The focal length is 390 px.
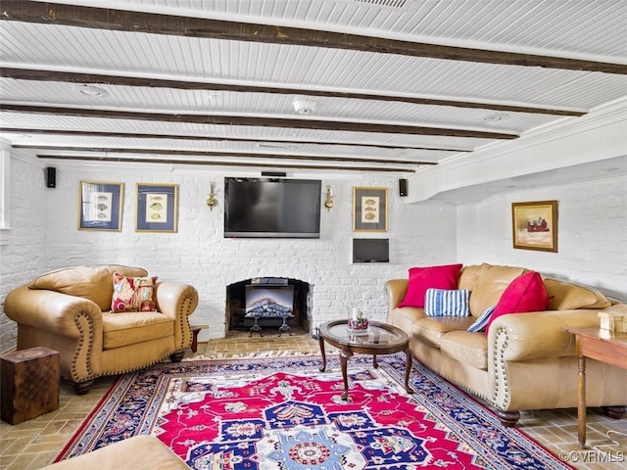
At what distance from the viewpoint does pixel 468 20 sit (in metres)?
1.56

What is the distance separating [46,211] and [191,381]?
9.11 feet

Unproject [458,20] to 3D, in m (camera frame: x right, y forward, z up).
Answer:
(0.58, 1.56, 0.86)

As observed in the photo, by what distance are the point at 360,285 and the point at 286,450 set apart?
3.10 metres

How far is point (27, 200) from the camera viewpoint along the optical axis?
13.4 ft

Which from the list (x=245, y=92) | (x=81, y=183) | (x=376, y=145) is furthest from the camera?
(x=81, y=183)

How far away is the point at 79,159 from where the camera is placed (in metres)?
4.25

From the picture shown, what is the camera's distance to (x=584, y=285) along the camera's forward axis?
11.4 feet

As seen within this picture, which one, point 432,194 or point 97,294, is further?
point 432,194

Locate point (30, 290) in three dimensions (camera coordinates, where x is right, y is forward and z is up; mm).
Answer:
(-2467, 3412, -483)

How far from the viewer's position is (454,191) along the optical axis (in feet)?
14.2

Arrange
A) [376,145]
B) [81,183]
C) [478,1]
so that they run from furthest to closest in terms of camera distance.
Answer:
[81,183]
[376,145]
[478,1]

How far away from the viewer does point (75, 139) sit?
3.54 m

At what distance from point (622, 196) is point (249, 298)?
397 centimetres

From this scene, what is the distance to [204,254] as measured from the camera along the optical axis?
15.8 feet

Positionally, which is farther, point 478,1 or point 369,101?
point 369,101

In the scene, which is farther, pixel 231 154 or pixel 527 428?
pixel 231 154

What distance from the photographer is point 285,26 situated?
160 cm

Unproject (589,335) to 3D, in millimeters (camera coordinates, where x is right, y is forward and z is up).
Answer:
(1601, 2270, -583)

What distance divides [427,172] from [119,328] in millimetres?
3663

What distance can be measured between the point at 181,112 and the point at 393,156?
7.37 feet

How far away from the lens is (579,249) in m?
3.55

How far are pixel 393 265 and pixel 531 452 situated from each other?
10.4ft
